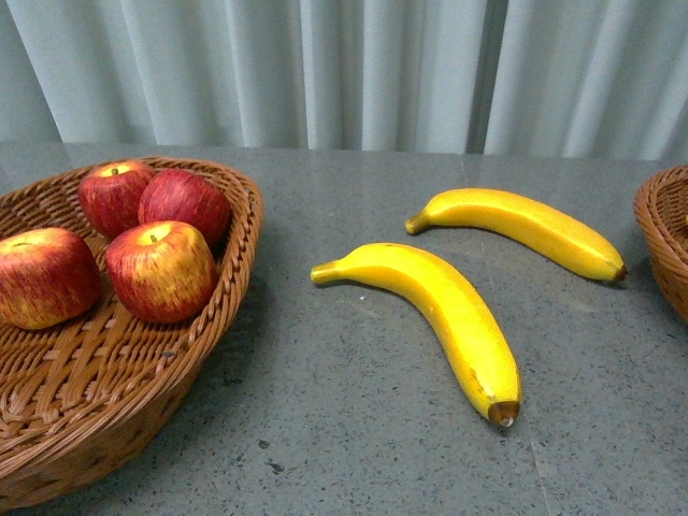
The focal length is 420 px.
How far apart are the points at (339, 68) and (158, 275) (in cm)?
47.4
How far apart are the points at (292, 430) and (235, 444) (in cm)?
3.3
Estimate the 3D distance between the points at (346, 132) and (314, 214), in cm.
27.0
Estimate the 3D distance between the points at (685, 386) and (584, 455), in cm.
10.1
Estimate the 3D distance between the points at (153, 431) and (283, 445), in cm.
7.4
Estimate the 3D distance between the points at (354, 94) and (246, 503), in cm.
59.6
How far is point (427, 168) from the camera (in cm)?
57.6
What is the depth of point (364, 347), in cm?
30.4
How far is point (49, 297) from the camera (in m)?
0.285
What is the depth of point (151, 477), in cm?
22.9
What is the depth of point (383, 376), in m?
0.283
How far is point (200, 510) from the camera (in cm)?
21.5
